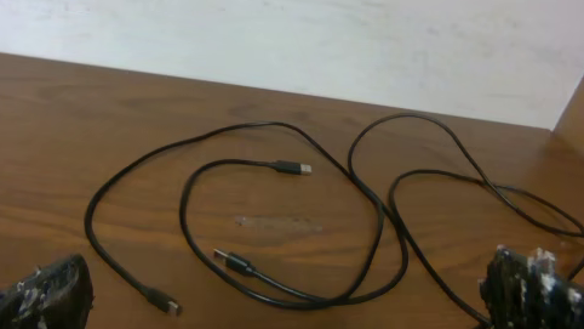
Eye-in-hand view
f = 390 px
What's the camera depth reading for the spot at (91, 231) in mm? Answer: 311
From the camera, how far is the spot at (502, 123) in mm? Answer: 675
Work out how far the spot at (419, 88) is from the camera's viewpoint. Give it in mm. Answer: 630
Estimate how far from the lens the spot at (239, 7) is. Give it in mm. Answer: 542
